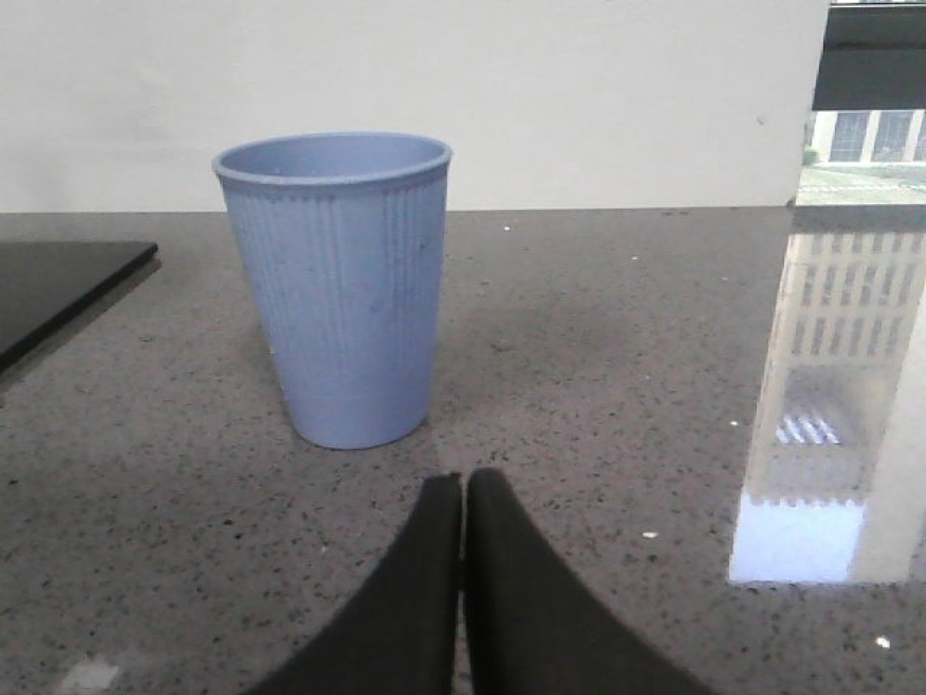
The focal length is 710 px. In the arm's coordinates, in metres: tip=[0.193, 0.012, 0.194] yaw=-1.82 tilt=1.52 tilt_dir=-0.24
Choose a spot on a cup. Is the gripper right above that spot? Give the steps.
Cup: pixel (345, 284)
Spot straight below the gripper: below the picture
Offset right in the picture ≈ -0.039 m
Offset up in the picture ≈ 0.126 m
Picture right, in the arm's axes = (cos(yaw), sin(yaw)) = (cos(-1.82), sin(-1.82)) = (-0.247, -0.969)
Picture up, in the arm's axes = (-sin(yaw), cos(yaw)) = (0.969, -0.247)
Move = offset right × picture right + offset up × picture up = -0.039 × (-0.247, -0.969) + 0.126 × (0.969, -0.247) = (0.132, 0.007) m
Target = tip + move = (0.193, 0.012) + (0.132, 0.007) = (0.325, 0.019) m
Distance to move = √(0.132² + 0.007²) = 0.132 m
Lined up (within 0.02 m)? 0.132 ≥ 0.02, so no
